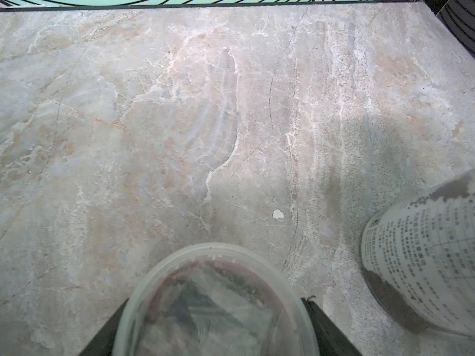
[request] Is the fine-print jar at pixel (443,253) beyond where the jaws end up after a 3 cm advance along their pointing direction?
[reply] No
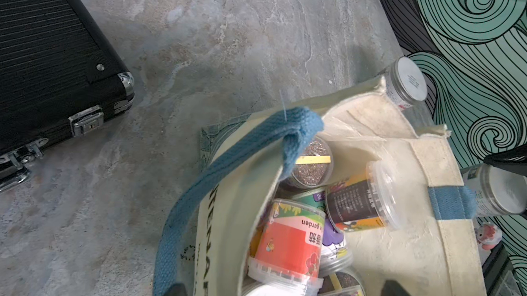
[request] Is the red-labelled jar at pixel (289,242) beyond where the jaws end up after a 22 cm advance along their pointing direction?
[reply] No
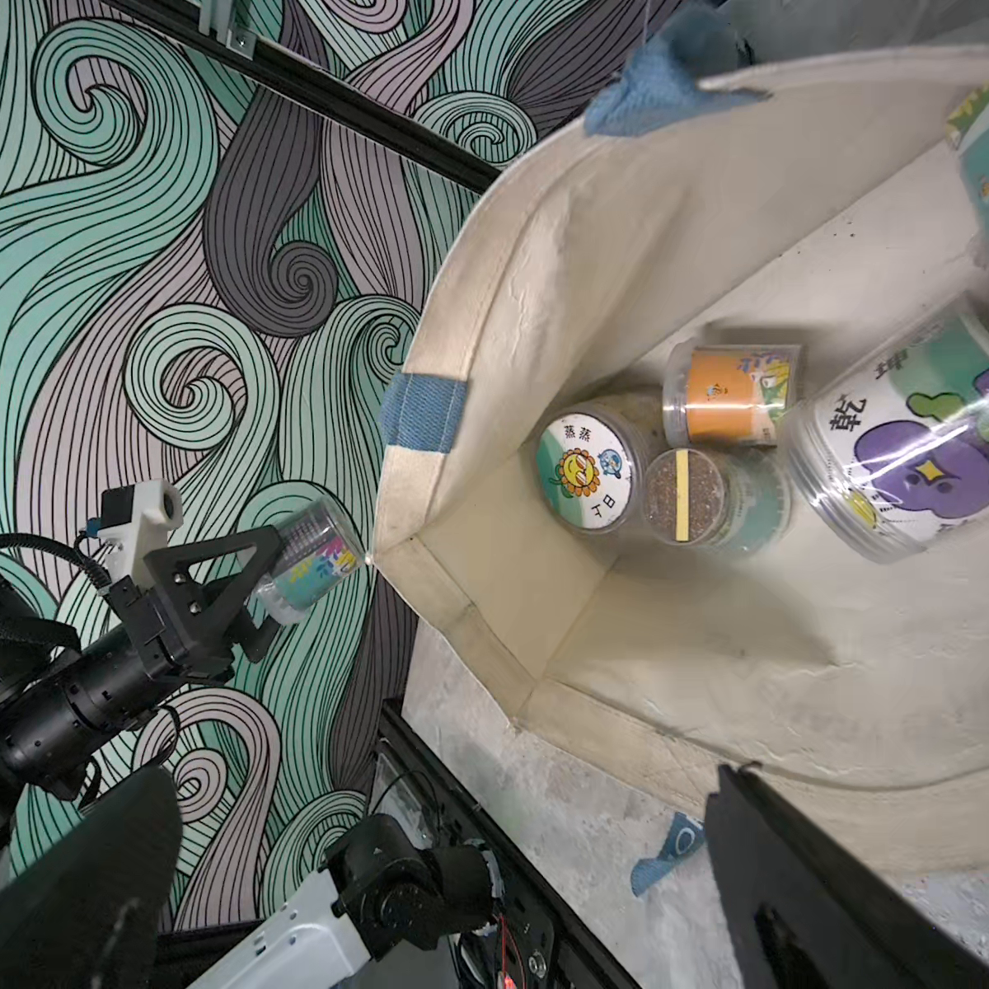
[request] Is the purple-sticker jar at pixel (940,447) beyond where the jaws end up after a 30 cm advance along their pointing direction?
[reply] No
